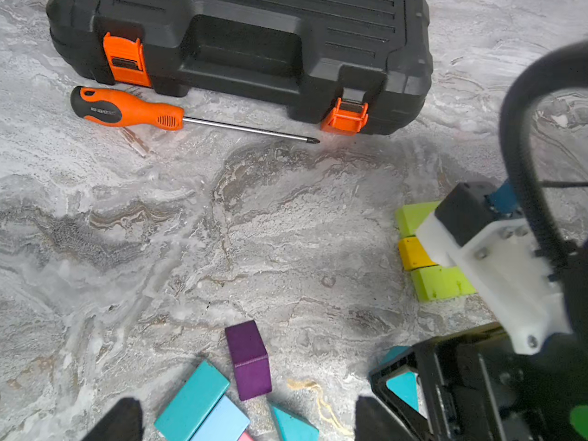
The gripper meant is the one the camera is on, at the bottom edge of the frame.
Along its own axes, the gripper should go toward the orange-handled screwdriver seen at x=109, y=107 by 13.8 cm left and 5.8 cm up.
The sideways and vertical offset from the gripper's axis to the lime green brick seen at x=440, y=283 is 18.4 cm right and 8.2 cm down.
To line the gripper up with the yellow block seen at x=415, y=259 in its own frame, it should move 16.3 cm right and 6.6 cm down.
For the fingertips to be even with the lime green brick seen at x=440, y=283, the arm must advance 18.8 cm.
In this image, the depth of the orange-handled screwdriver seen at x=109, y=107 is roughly 30.9 cm.
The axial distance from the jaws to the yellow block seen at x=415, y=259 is 20.2 cm.
